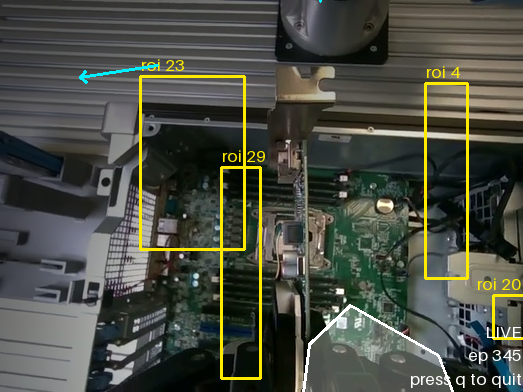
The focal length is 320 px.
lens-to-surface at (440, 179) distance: 39 cm
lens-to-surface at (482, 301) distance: 30 cm
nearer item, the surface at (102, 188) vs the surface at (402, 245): the surface at (102, 188)
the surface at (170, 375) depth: 8 cm
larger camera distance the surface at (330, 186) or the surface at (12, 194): the surface at (330, 186)
